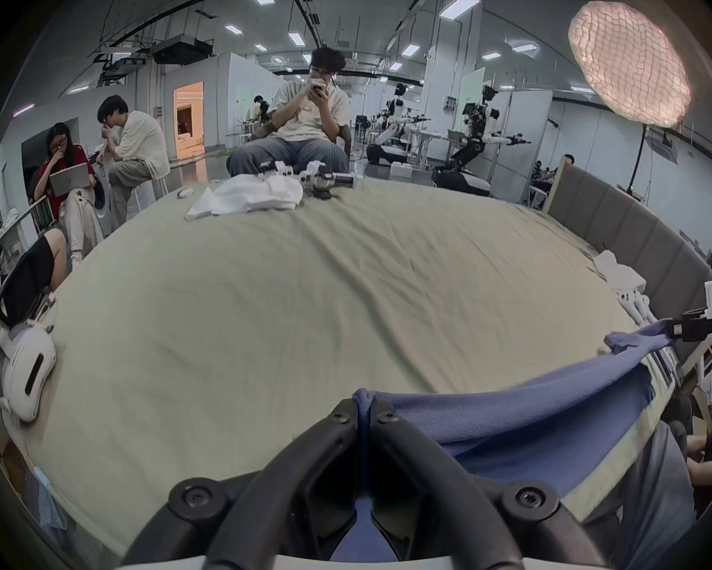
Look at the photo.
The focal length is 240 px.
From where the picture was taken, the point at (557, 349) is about 290 mm away.
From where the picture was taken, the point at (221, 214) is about 562 mm away.
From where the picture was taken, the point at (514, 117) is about 2245 mm away.
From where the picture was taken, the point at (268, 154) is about 1037 mm away.
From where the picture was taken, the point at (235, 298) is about 319 mm away.
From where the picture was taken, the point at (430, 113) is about 4546 mm away.
